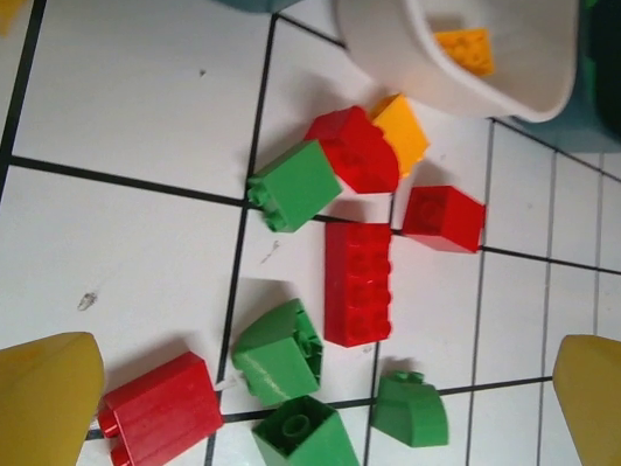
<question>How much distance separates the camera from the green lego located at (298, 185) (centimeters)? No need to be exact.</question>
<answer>22 centimeters</answer>
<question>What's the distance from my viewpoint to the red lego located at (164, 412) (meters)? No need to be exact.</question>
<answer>0.18 meters</answer>
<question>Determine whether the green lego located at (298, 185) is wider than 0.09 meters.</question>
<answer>no</answer>
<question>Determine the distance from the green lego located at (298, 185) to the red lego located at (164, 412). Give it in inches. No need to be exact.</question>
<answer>4 inches</answer>
